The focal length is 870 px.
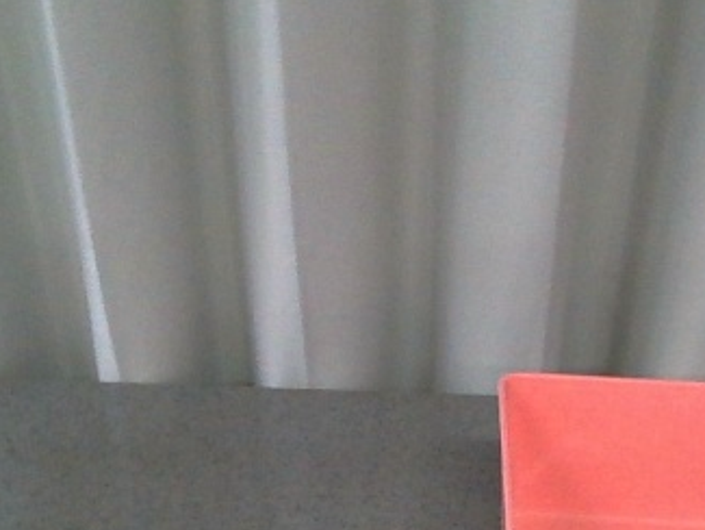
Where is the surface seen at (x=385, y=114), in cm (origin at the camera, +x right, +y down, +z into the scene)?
(2.4, -11.0, 65.6)

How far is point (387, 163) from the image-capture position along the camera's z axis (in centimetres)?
67.2

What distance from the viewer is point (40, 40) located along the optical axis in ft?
2.125

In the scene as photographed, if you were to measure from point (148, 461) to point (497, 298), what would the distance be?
0.977ft

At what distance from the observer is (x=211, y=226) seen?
2.389 feet

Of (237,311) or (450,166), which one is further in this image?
(237,311)

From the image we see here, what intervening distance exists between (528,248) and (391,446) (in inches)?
7.23

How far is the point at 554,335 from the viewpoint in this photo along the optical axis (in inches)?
27.45

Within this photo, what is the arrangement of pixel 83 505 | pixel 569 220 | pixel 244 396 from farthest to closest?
pixel 244 396
pixel 569 220
pixel 83 505

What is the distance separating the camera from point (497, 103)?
0.626 m

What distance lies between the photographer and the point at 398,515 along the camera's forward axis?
1.867 feet

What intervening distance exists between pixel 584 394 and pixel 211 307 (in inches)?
14.02

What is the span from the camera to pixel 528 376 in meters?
0.528

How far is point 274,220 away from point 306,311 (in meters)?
0.078

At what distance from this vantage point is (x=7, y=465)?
63.0cm

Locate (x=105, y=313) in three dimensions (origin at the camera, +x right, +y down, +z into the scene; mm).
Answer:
(-204, 41, 718)

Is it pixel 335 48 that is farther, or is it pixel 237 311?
pixel 237 311

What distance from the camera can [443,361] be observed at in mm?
730

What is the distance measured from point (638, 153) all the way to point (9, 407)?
541 mm

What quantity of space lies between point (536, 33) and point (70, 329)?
464mm

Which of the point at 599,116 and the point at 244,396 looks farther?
the point at 244,396

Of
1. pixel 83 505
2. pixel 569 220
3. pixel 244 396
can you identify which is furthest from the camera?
pixel 244 396

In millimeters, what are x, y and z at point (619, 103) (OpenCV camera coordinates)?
(195, -117, 642)
